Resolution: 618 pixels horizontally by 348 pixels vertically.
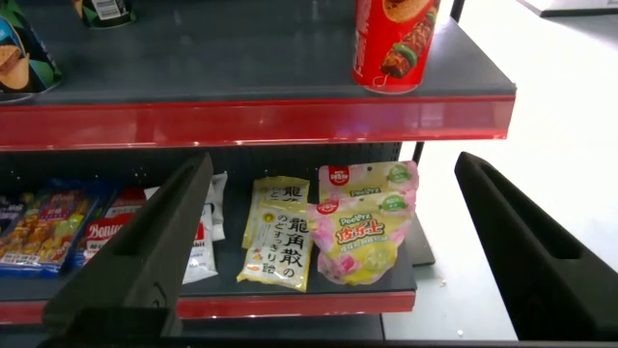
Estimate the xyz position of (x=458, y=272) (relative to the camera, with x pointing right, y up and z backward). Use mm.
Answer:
(609, -399, -1247)

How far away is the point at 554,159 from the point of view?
168.3 cm

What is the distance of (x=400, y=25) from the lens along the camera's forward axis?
235 millimetres

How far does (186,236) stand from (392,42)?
21.7cm

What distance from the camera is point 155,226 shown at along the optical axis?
0.284ft

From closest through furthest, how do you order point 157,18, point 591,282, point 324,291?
1. point 591,282
2. point 157,18
3. point 324,291

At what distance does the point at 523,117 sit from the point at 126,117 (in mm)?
2253

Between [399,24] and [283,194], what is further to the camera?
[283,194]

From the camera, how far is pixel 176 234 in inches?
3.61

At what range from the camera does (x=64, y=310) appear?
6.3 cm

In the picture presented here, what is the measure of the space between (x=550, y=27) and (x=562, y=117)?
56.57 inches

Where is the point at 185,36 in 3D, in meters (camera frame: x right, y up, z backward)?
(-0.152, 0.173, -0.397)

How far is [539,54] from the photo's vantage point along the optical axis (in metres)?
2.448

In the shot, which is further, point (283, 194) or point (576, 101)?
point (576, 101)

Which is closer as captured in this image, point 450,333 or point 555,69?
point 450,333

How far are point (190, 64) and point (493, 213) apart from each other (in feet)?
1.062

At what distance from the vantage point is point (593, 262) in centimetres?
7.4

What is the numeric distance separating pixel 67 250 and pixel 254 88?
2.008 ft

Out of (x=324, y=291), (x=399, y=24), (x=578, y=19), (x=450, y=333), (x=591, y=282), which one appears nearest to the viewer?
(x=591, y=282)

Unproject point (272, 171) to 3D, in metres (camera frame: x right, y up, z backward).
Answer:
(-0.085, 0.002, -0.801)

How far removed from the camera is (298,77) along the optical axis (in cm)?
29.5

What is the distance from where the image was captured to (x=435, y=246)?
1.328 metres

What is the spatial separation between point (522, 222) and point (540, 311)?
0.023 m
